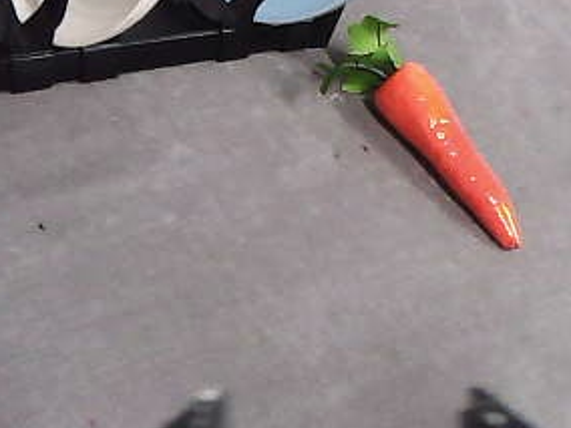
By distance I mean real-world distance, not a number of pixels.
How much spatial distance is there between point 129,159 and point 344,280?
13.6 cm

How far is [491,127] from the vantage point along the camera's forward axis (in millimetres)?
647

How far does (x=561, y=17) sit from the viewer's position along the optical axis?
78.7 centimetres

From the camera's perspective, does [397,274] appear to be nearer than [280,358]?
No

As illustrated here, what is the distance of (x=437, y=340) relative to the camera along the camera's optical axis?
19.44 inches

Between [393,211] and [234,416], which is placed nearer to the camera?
[234,416]

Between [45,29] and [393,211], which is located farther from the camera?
[393,211]

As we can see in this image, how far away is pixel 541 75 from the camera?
28.12 inches

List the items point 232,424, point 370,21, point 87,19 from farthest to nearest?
1. point 370,21
2. point 87,19
3. point 232,424

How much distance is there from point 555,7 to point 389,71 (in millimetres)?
267

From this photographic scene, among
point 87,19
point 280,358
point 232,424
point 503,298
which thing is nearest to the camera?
point 232,424

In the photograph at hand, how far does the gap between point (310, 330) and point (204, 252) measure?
2.75 inches

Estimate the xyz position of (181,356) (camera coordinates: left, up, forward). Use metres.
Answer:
(0.049, -0.068, 0.435)

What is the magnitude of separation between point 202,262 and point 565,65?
1.330ft

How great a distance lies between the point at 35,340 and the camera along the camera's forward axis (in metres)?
0.417

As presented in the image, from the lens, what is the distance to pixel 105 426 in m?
0.400

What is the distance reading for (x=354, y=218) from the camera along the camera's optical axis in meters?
0.536

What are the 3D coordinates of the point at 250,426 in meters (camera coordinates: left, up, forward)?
(0.016, -0.099, 0.422)

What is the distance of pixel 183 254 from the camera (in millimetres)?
477

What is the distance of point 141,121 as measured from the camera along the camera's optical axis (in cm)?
53.3

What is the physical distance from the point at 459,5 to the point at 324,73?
0.186 m

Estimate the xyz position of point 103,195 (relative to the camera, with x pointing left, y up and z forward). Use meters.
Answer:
(0.095, 0.009, 0.486)

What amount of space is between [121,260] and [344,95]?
0.220 m
